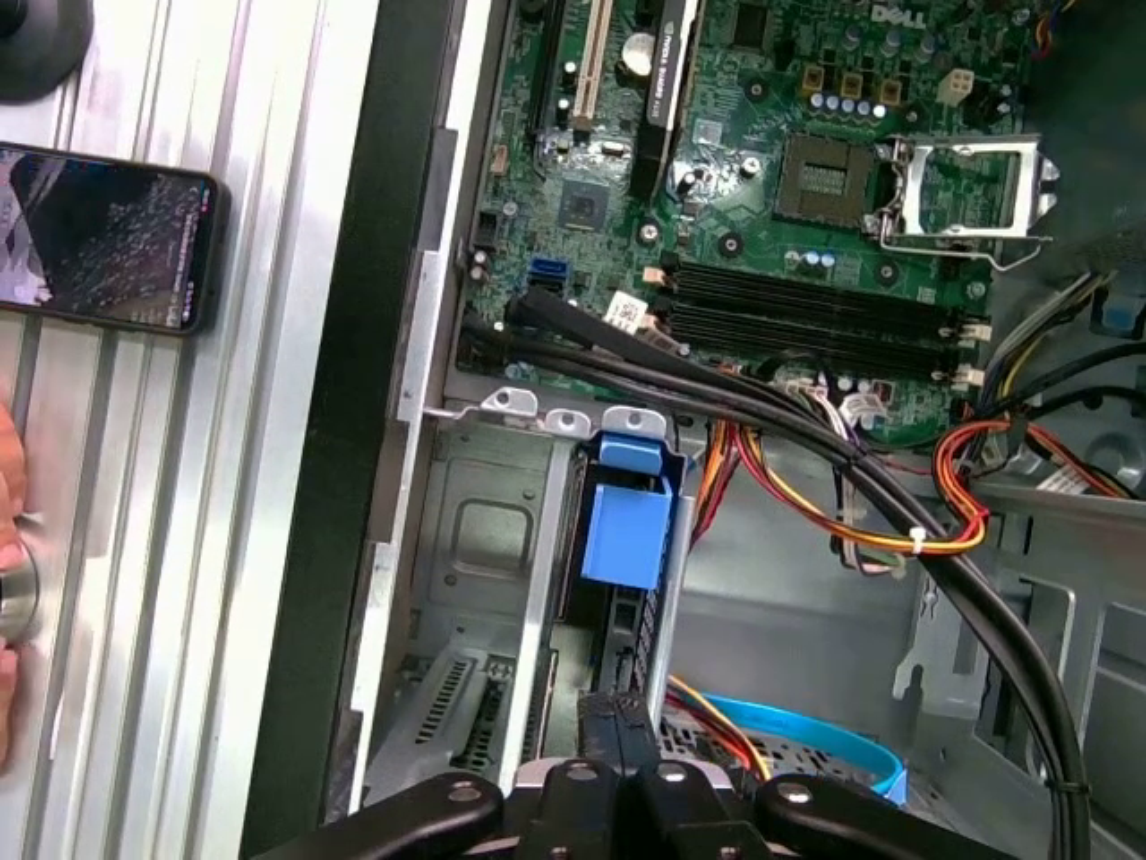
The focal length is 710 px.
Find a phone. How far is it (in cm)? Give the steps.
Pixel: (99, 239)
Opposite edges: (93, 319), (114, 160)
Size in the image = √((114 - 93)² + (319 - 160)²) = 160 px
Physical size ≈ 7.7 cm
Depth = focal length · physical size / size in the image = 710 · 7.7 / 160 = 34.2 cm
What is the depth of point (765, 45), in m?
0.332
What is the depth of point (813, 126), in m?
0.332
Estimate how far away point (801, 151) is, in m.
0.331
